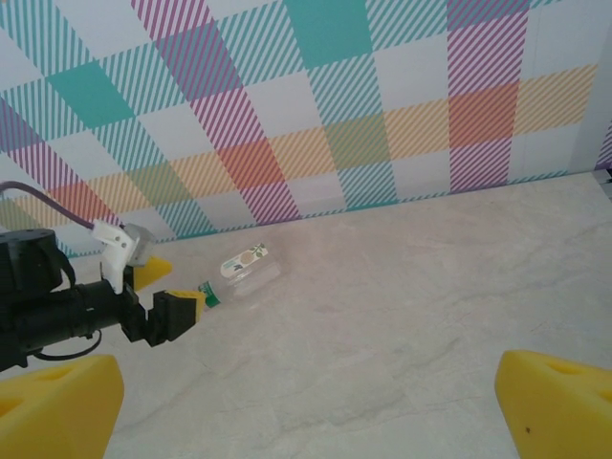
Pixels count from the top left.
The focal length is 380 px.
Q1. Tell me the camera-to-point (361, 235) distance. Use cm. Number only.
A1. 61.1

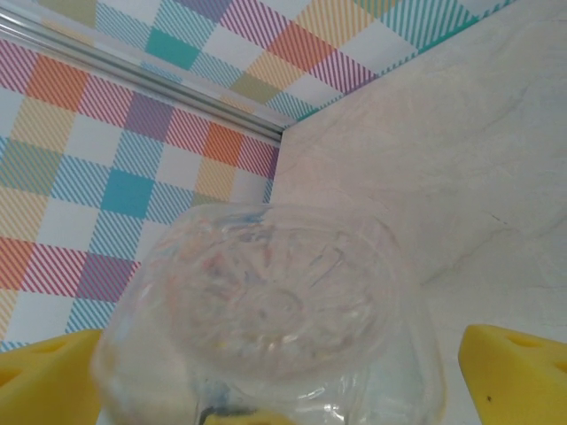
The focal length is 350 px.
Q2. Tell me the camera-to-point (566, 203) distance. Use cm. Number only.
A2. 30.0

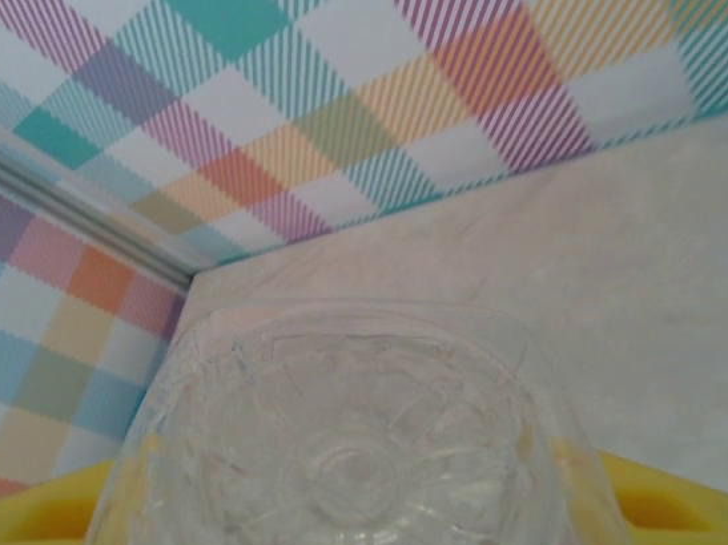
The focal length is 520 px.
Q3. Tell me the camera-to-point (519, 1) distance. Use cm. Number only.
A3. 41.2

